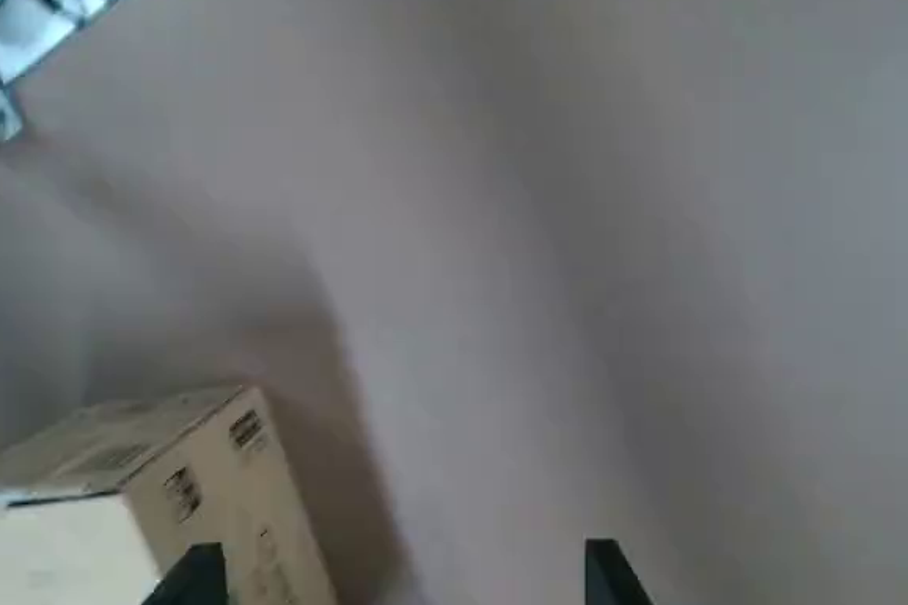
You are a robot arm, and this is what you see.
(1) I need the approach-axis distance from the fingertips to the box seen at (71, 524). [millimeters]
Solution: 288 mm
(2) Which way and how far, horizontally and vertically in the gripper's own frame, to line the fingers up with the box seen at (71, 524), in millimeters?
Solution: left: 276 mm / down: 126 mm
